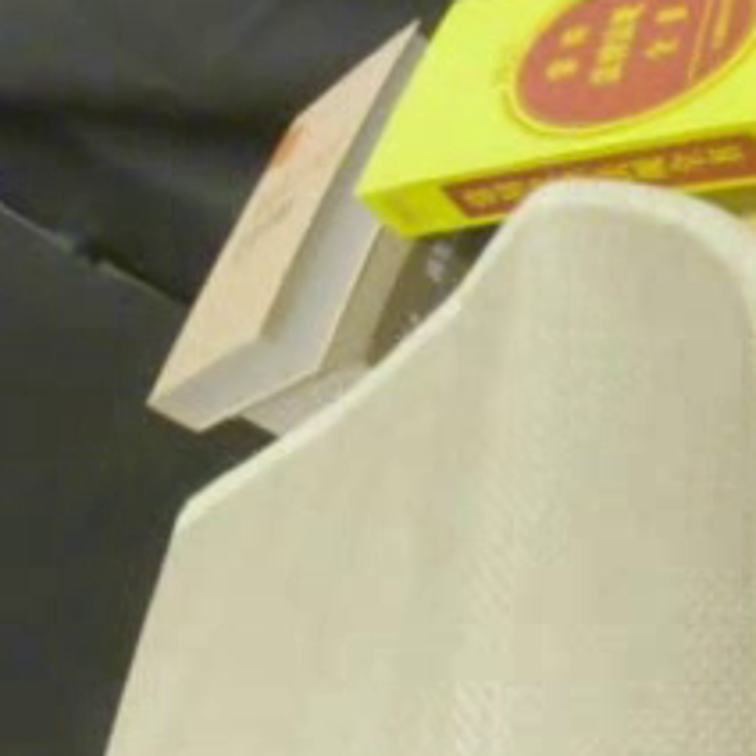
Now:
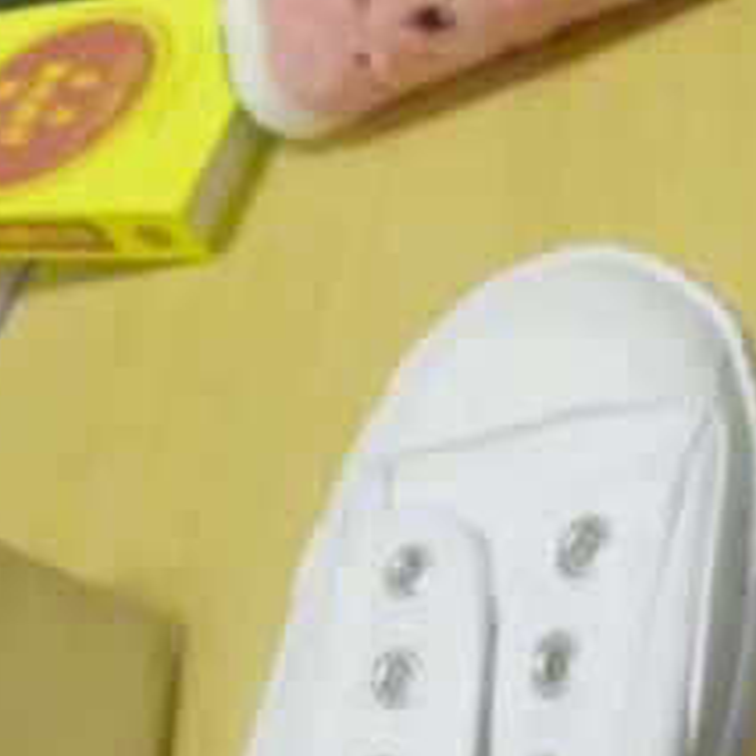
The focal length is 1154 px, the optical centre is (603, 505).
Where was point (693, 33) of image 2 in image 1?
out of view
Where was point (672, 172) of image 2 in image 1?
out of view
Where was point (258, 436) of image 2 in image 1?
out of view
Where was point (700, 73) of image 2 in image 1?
out of view
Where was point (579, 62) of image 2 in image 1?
out of view
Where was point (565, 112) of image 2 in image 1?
out of view
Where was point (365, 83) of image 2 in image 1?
out of view
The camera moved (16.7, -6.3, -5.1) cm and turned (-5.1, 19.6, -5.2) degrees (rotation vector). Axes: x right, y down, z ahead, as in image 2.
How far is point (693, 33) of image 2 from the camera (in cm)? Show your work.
Match in image 1: out of view, so can't triangulate
Depth by eye ≈ 42.0 cm
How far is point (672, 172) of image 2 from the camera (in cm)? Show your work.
Match in image 1: out of view, so can't triangulate
Depth by eye ≈ 38.7 cm
